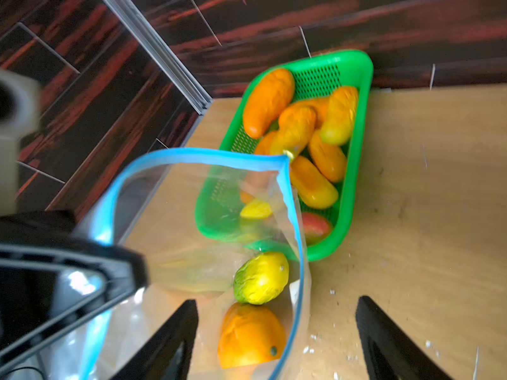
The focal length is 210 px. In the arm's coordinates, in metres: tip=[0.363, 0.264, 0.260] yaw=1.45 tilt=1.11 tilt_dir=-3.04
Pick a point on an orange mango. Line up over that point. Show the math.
Orange mango: pixel (251, 335)
Where the gripper would land: (347, 332)
Gap right in the picture ≈ -0.096 m
Gap up in the picture ≈ -0.005 m
Picture right, in the arm's axes = (cos(yaw), sin(yaw)) = (cos(1.45), sin(1.45)) = (0.121, 0.993)
Picture up, in the arm's axes = (-sin(yaw), cos(yaw)) = (-0.993, 0.121)
Move = gap right × picture right + gap up × picture up = -0.096 × (0.121, 0.993) + (-0.005) × (-0.993, 0.121) = (-0.007, -0.096) m
New position = tip + move = (0.363, 0.264) + (-0.007, -0.096) = (0.356, 0.168) m
Distance to move = √((-0.007)² + (-0.096)²) = 0.096 m
Already lined up (within 0.02 m)? 0.096 ≥ 0.02, so no
